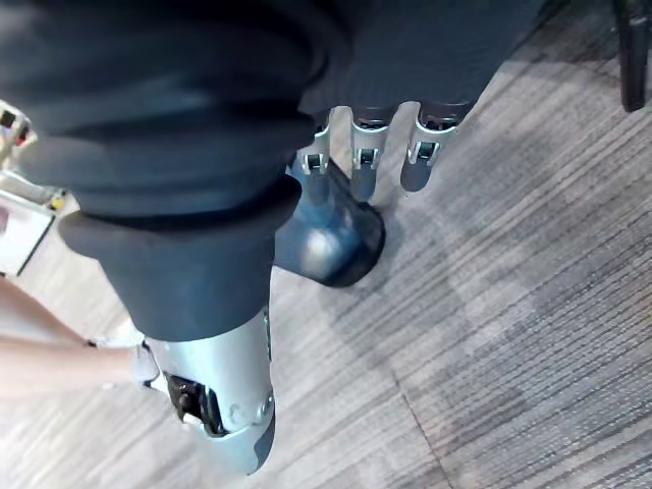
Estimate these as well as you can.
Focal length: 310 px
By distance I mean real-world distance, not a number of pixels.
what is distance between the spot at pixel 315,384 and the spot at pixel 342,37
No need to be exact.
Approx. 0.50 m
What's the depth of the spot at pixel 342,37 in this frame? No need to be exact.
Approx. 0.06 m
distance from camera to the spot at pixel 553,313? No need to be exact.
Approx. 0.34 m
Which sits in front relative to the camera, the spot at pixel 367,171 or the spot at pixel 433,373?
The spot at pixel 367,171
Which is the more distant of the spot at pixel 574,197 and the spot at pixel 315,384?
The spot at pixel 315,384
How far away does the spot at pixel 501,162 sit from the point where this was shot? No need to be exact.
Approx. 0.44 m
